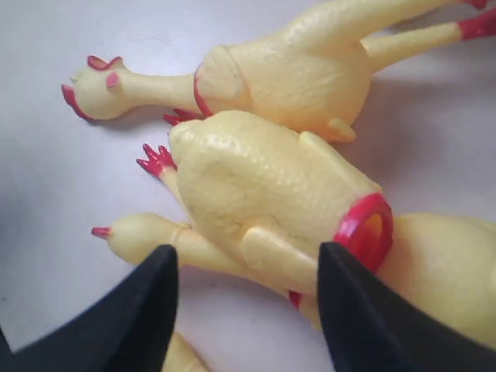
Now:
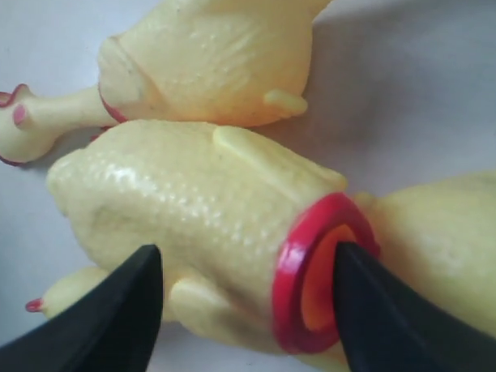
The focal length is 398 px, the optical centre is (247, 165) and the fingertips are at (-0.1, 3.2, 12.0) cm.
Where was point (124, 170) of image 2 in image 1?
[240, 141]
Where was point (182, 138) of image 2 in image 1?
[279, 131]
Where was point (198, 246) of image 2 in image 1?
[284, 202]
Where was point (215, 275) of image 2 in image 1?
[291, 224]
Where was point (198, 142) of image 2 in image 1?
[290, 137]
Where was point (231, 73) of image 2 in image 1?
[313, 98]
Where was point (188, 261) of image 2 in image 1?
[271, 212]
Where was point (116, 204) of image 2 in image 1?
[229, 162]
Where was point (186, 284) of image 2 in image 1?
[261, 228]
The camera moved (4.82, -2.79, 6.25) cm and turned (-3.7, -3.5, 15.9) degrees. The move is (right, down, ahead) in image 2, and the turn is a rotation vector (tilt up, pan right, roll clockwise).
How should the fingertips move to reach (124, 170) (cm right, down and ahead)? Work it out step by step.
Match in image 1: (240, 141)
Lens distortion: small
Corrected for the turn = (240, 141) rotated by (3.7, 3.5, -15.9) degrees = (254, 115)
Shift in x = 254 - 124 = 130 px
Pixels from centre = 254 - 247 = 7 px
Depth = (focal length * move right - pixels from centre * move ahead) / shift = (398 * 4.82 - 7 * 6.25) / 130 = (1918.36 - 43.75) / 130 = 1874.61 / 130 = 14.4 cm
Right of the camera = (x - centre x) * depth / focal length = (124 - 247) * 14.4 / 398 = -4.5 cm
Down from the camera = (y - centre y) * depth / focal length = (170 - 165) * 14.4 / 398 = 0.2 cm
Offset = (right, down, depth) - fingertips = (-4.5, 0.2, 14.4) - (-0.1, 3.2, 12.0) = (-4.4, -3.0, 2.4) cm
Between the fingers? no
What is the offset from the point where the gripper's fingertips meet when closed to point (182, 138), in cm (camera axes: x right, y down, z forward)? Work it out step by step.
Match in image 1: (279, 131)
Lens distortion: small
Corrected for the turn = (279, 131) rotated by (3.7, 3.5, -15.9) degrees = (289, 94)
Shift in x = 289 - 182 = 107 px
Pixels from centre = 289 - 247 = 42 px
Depth = (focal length * move right - pixels from centre * move ahead) / shift = (398 * 4.82 - 42 * 6.25) / 107 = (1918.36 - 262.5) / 107 = 1655.86 / 107 = 15.5 cm
Right of the camera = (x - centre x) * depth / focal length = (182 - 247) * 15.5 / 398 = -2.5 cm
Down from the camera = (y - centre y) * depth / focal length = (138 - 165) * 15.5 / 398 = -1.1 cm
Offset = (right, down, depth) - fingertips = (-2.5, -1.1, 15.5) - (-0.1, 3.2, 12.0) = (-2.4, -4.3, 3.5) cm
Between the fingers? no
